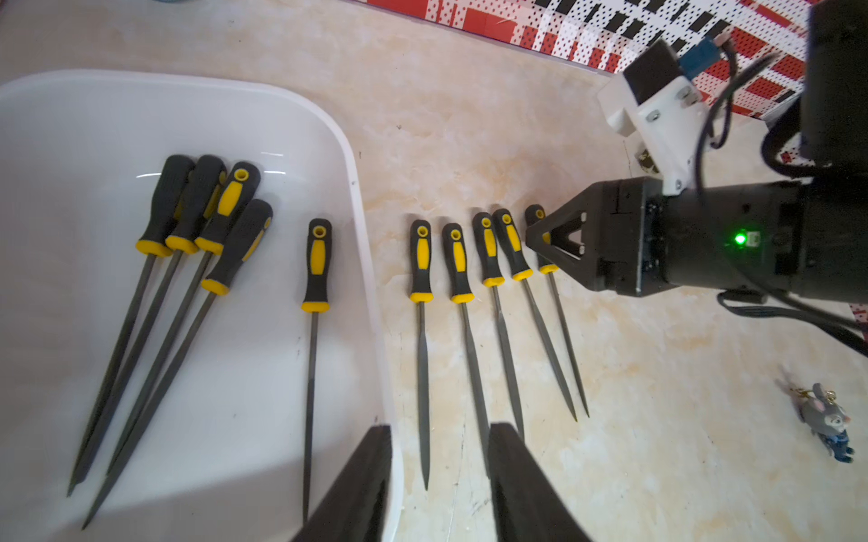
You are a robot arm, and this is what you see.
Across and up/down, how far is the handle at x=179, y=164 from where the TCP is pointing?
6.5 inches left, 2.2 inches up
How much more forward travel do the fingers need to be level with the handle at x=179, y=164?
5.4 inches
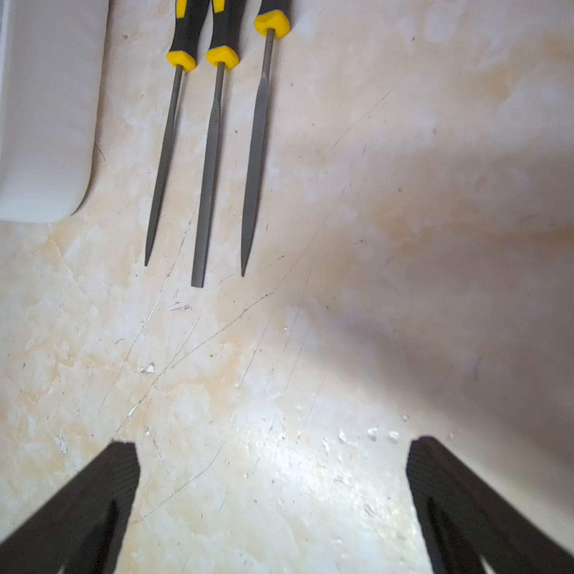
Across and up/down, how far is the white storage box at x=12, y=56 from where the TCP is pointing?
5.8 inches left, 4.5 inches up
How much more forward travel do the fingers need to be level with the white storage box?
6.0 inches
